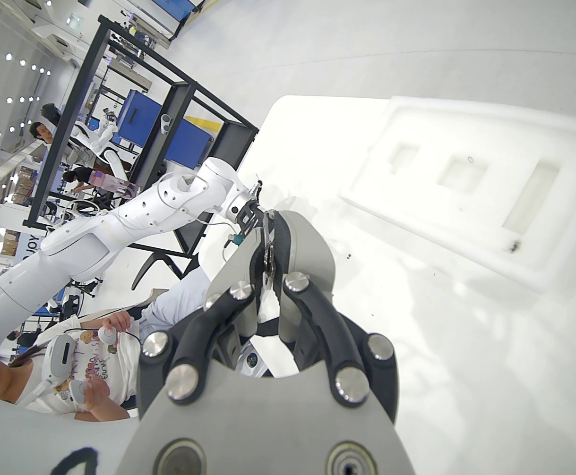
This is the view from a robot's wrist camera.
For the point at (61, 83) versus the point at (419, 134), the deeper object is the point at (61, 83).
The straight-line distance between the point at (215, 129) and the point at (129, 298) is 7.8 ft.
The distance from the point at (61, 83) to the point at (485, 224) is 21.8 ft.
The camera sees the point at (132, 385) at a depth of 2.4 ft.
The depth of the point at (211, 78) is 8.5 ft.
